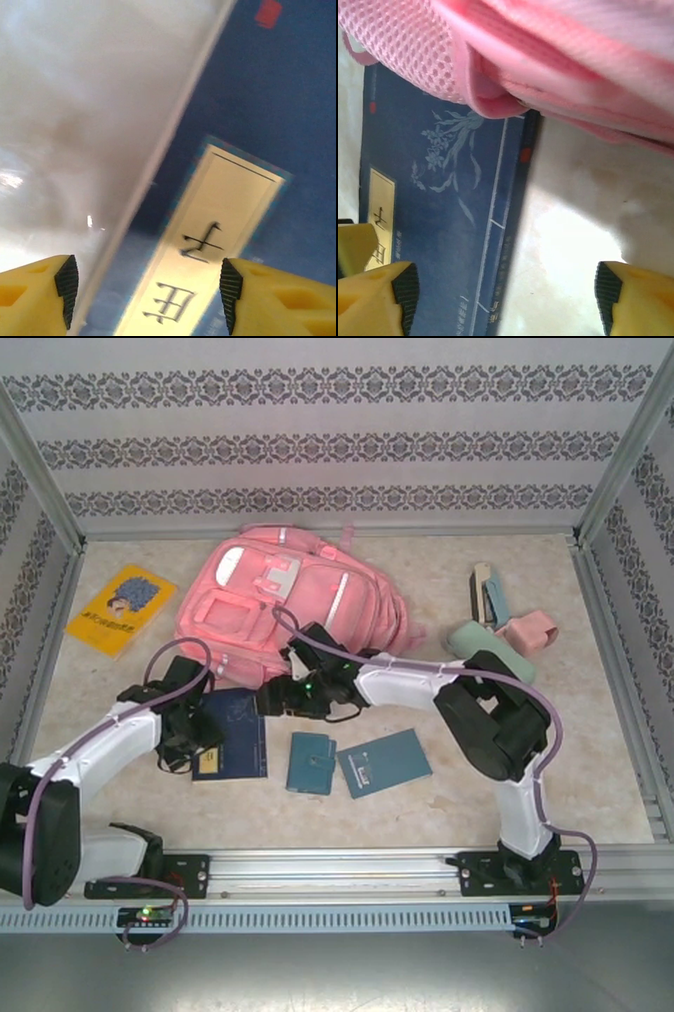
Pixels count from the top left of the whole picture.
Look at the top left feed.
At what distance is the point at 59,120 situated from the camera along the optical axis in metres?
0.09

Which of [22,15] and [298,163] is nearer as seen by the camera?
[22,15]

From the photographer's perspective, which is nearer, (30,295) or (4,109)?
(30,295)

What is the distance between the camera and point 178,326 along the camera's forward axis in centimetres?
13.0

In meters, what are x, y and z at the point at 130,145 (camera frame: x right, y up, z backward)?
(-0.014, 0.008, -0.100)

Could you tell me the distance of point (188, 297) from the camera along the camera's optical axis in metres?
0.13

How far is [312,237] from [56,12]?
135mm

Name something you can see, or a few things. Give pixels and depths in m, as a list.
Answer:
- cream title label [208, 238]: 0.118 m

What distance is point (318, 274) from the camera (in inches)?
5.31

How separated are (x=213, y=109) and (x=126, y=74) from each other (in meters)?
0.03

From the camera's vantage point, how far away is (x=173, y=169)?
10.6 centimetres

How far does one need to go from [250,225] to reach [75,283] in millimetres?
74

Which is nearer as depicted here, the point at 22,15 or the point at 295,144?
the point at 22,15

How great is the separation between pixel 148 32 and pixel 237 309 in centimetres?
9.3

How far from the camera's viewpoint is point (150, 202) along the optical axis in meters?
0.11

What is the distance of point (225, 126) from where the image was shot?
104 millimetres

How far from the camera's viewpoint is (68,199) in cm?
10.2

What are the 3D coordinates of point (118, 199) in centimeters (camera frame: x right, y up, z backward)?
(-1.9, -1.2, -10.6)
